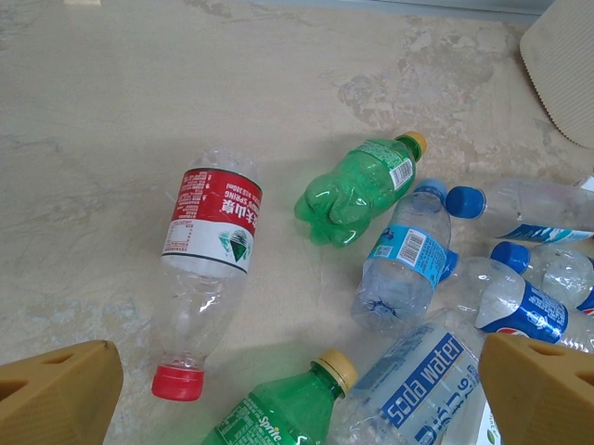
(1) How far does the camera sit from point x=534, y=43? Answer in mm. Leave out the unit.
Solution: 472
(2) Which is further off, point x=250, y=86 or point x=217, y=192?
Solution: point x=250, y=86
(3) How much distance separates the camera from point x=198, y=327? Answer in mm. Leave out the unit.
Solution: 240
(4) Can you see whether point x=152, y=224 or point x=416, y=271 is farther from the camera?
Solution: point x=152, y=224
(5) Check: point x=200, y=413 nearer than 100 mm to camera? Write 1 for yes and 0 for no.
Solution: 0
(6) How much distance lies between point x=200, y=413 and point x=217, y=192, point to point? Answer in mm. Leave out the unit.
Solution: 158
